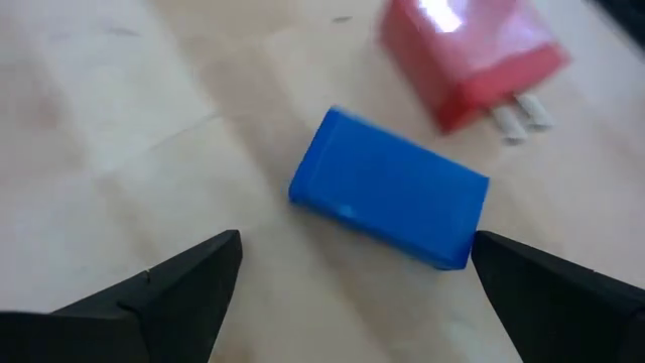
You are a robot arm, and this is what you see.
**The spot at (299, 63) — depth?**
121 millimeters

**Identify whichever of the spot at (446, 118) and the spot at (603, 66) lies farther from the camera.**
the spot at (603, 66)

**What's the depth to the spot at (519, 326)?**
85 millimeters

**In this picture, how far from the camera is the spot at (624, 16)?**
147 millimeters

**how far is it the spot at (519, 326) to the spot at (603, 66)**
125 millimeters

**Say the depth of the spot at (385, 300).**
104 millimeters

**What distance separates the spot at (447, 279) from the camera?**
109 millimeters

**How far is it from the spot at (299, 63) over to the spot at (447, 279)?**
93 millimeters

